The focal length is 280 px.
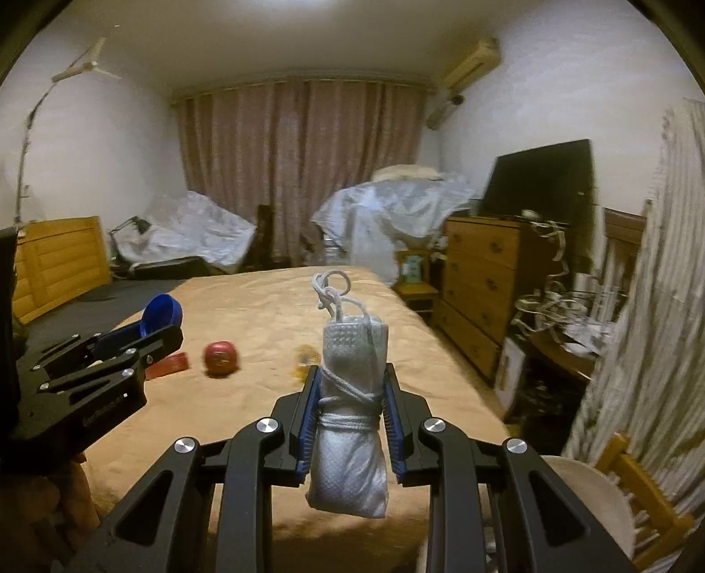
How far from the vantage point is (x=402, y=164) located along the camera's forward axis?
2.474 metres

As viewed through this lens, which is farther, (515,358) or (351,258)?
(351,258)

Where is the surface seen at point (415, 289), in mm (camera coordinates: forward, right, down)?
(2009, 469, 18)

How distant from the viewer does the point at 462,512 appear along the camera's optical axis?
0.043m

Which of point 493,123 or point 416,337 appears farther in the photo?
point 493,123

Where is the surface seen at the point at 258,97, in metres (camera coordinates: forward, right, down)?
(2.221, -0.954, -1.949)

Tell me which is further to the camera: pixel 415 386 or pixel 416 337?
pixel 416 337

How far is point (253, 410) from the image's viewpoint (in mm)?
406

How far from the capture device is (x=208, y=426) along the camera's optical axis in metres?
0.355

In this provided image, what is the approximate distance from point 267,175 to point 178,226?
0.969 m

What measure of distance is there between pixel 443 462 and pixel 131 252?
2.290 meters

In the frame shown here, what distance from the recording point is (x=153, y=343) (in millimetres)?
132

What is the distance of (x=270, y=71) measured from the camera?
209.6cm

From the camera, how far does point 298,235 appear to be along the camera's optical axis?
261.0 centimetres

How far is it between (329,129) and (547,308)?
8.032 feet

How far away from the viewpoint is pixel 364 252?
2.068m

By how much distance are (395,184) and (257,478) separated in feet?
7.824

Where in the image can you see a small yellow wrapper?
[305,359]
